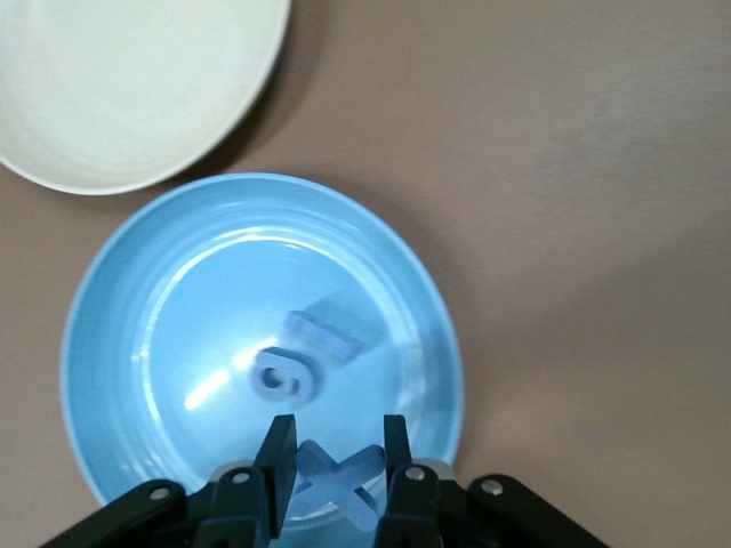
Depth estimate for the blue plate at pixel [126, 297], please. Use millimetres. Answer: 232 millimetres
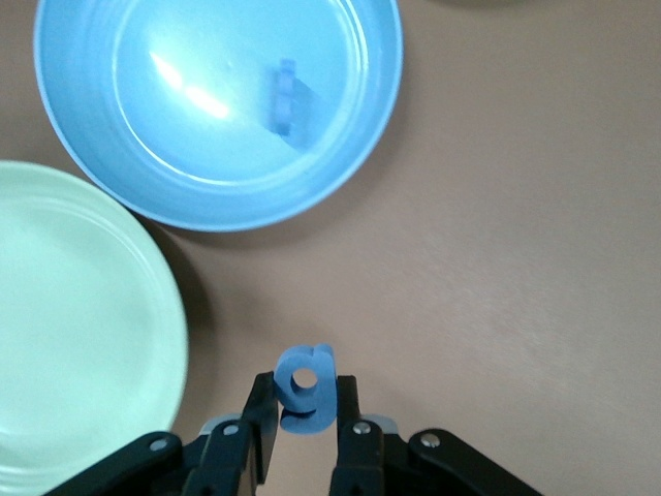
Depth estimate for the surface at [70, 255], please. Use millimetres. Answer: 232 millimetres
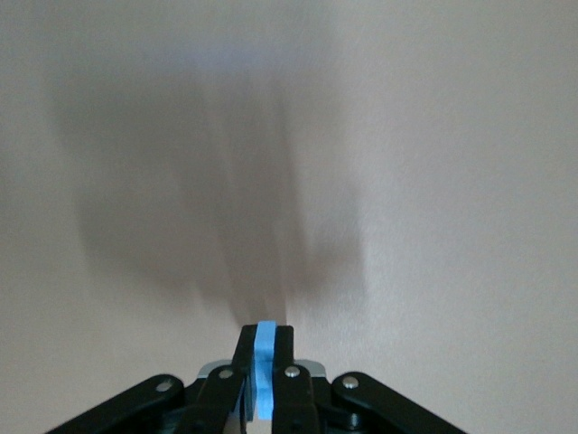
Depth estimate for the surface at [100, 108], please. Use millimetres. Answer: 158 millimetres
